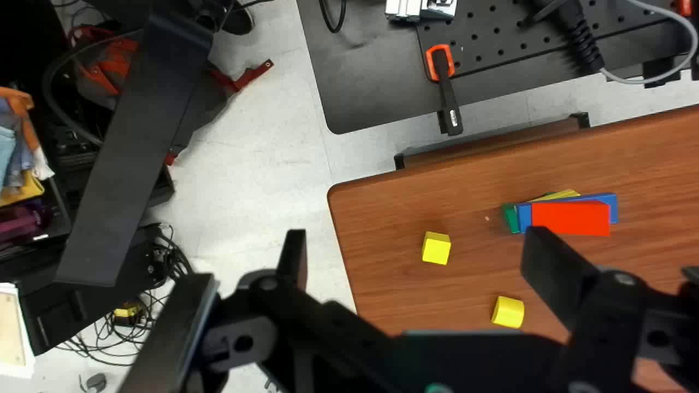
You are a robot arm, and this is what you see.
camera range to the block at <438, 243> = 49.1 cm
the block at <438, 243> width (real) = 3.3 cm
